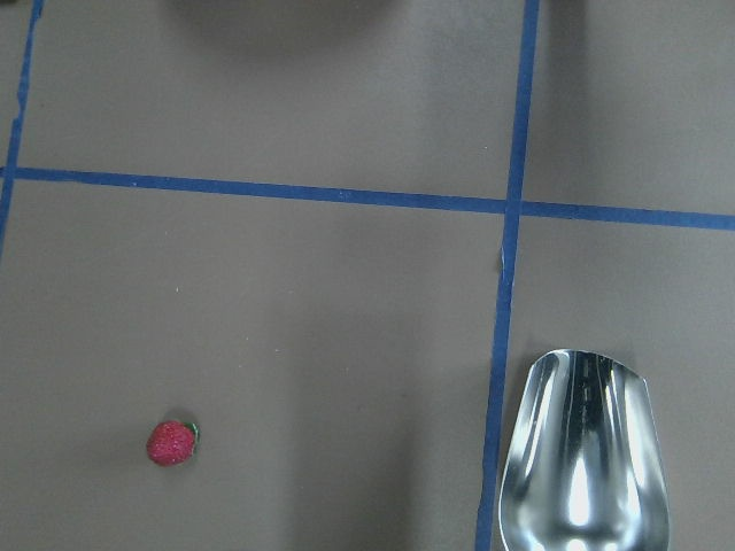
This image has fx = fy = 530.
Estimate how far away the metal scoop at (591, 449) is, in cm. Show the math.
Physical size ≈ 9.3 cm
Edge pixels: (508, 449), (659, 449)
Apparent size = 659 − 508 = 151 px
Depth = focal length × physical size ÷ apparent size = 530 × 9.3 ÷ 151 = 32.6 cm
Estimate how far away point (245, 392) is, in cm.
38.6
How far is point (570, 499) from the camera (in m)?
0.330
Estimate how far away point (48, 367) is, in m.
0.411
